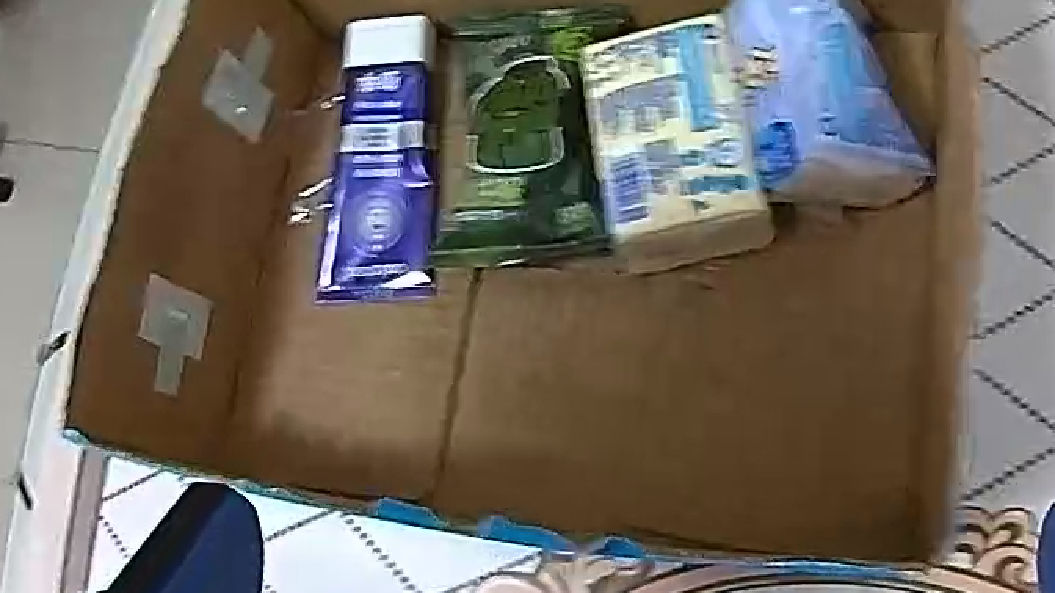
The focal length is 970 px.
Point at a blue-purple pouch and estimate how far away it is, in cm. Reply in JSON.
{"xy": [381, 184], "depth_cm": 44.8}
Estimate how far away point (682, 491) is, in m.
0.380
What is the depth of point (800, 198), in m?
0.372
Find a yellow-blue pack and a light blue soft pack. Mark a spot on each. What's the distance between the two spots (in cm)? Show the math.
Yellow-blue pack: pixel (671, 145), depth: about 38.3 cm
Light blue soft pack: pixel (820, 82), depth: about 36.3 cm
Difference in the image plane: about 6.1 cm
Depth difference = 38.3 - 36.3 = 2.0 cm
Distance = sqrt(difference in the image plane^2 + depth difference^2) = sqrt(6.1^2 + 2.0^2) = 6.4 cm
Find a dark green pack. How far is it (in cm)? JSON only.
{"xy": [522, 137], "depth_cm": 40.8}
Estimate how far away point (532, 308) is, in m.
0.424
